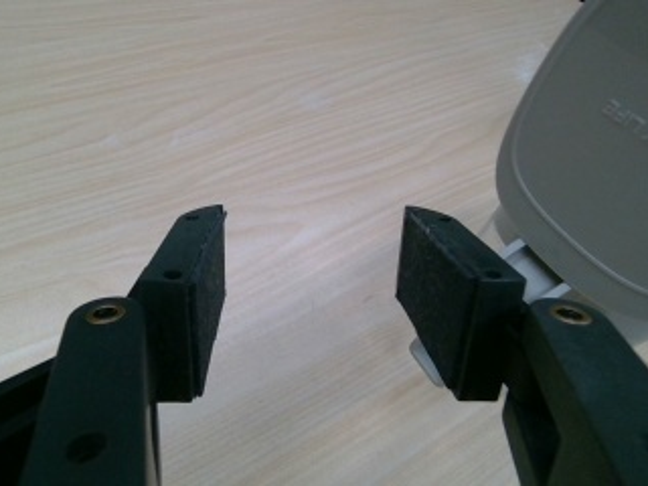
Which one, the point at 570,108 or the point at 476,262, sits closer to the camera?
the point at 476,262

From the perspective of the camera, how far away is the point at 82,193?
244 mm

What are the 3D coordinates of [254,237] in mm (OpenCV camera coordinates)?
(-40, -3, 249)

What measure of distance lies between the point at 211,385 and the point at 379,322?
9.1 cm

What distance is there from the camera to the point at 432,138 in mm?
338

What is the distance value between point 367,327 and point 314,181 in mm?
105

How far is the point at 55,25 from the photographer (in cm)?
33.8

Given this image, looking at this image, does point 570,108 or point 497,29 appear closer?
point 570,108

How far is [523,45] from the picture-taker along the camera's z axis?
0.46 m

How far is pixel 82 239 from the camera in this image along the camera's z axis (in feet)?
0.74

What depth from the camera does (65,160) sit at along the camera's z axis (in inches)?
10.06

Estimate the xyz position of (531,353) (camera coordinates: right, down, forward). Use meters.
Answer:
(0.033, 0.018, 0.074)

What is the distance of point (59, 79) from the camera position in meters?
0.30

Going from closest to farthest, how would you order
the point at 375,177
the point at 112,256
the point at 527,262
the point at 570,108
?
1. the point at 570,108
2. the point at 527,262
3. the point at 112,256
4. the point at 375,177

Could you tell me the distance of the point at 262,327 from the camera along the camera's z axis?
216 mm

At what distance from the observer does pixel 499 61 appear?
43.1cm

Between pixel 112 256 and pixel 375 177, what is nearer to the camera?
pixel 112 256

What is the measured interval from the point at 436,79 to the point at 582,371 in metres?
0.37

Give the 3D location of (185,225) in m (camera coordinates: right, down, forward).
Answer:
(-0.033, -0.004, 0.101)

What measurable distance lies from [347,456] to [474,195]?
0.19m

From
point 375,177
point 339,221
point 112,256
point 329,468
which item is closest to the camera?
point 329,468

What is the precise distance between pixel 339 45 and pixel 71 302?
1.026 feet

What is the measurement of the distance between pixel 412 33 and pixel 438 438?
37.7cm
